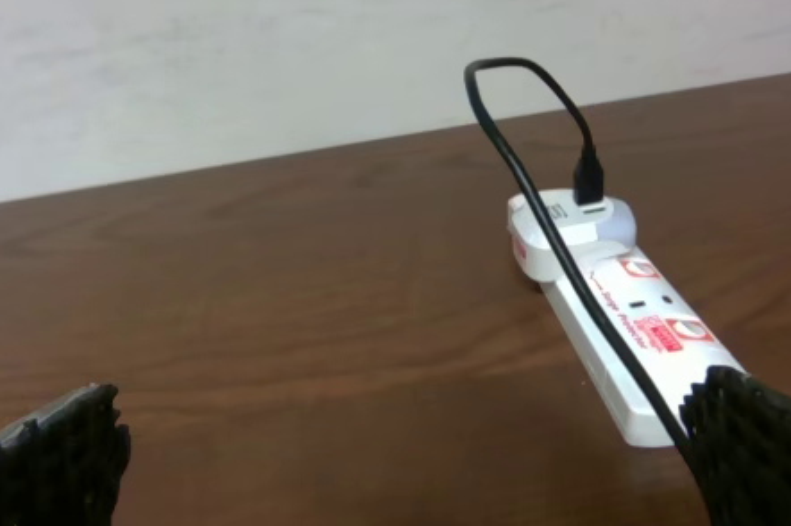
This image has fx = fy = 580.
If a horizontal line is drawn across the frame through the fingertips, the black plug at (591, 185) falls above it.
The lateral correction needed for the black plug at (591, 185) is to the right.
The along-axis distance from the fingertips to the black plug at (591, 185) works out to 10 in.
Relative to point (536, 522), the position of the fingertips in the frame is higher.
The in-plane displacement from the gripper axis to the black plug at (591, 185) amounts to 5 in right and 2 in down.
